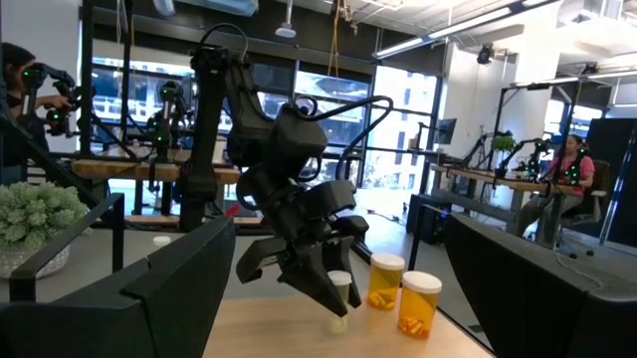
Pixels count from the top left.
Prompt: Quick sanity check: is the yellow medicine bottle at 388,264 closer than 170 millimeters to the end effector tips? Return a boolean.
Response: False

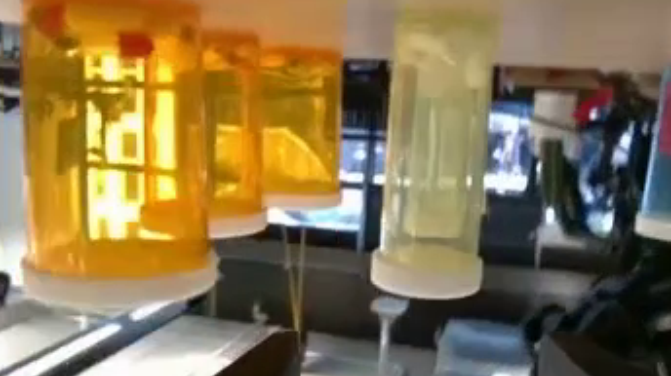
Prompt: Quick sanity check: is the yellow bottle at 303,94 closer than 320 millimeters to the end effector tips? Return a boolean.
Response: True

